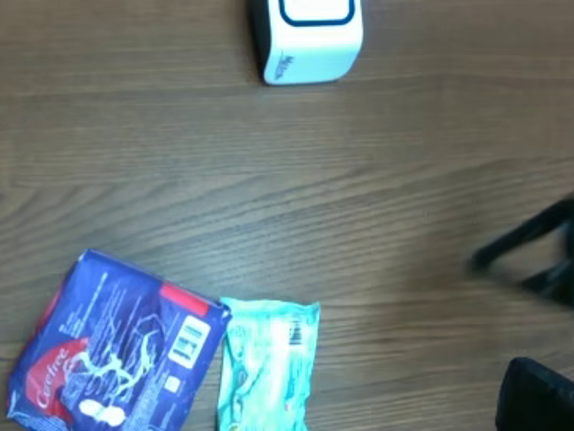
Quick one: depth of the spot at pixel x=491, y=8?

Roughly 62 cm.

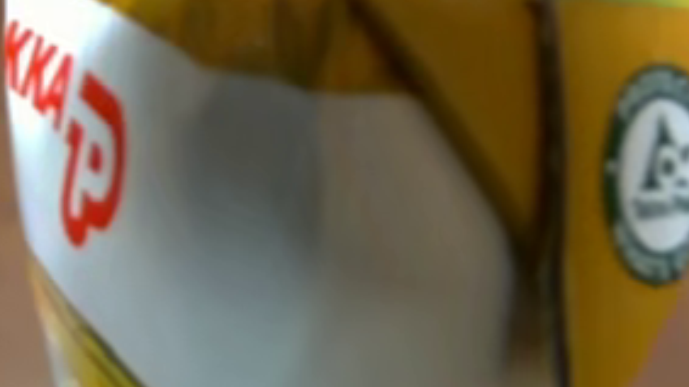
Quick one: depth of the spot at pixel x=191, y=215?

Roughly 6 cm.

